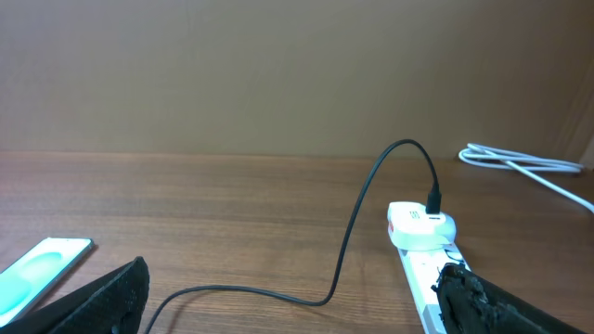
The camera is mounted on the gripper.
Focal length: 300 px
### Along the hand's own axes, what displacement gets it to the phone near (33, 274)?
Left: 28.9 cm, down: 17.4 cm and forward: 17.7 cm

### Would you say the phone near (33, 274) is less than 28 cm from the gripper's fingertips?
No

